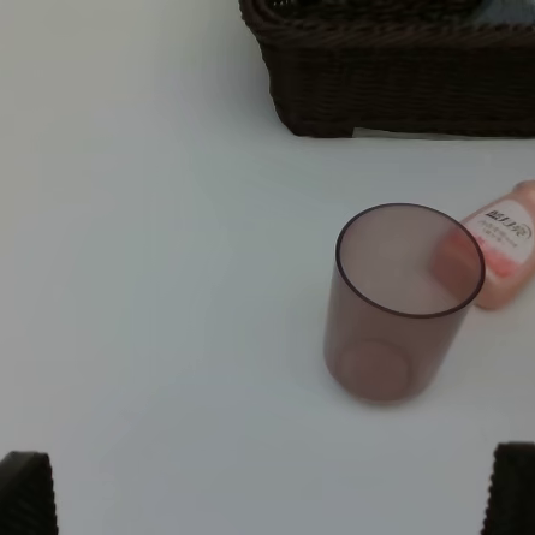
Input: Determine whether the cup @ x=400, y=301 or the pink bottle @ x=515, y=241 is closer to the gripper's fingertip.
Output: Between the cup @ x=400, y=301 and the pink bottle @ x=515, y=241, the closer to the fingers is the cup.
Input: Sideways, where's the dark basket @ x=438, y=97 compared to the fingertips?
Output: The left/right displacement of the dark basket @ x=438, y=97 relative to the tool tip is 12.3cm to the right.
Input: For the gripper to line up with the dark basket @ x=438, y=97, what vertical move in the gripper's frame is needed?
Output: Viewed through the wrist-mounted camera, the dark basket @ x=438, y=97 is displaced vertically from the gripper's boresight by 0.3cm up.
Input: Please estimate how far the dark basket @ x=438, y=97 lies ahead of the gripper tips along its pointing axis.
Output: The forward distance from the fingertips along the tool axis to the dark basket @ x=438, y=97 is 40.0cm.
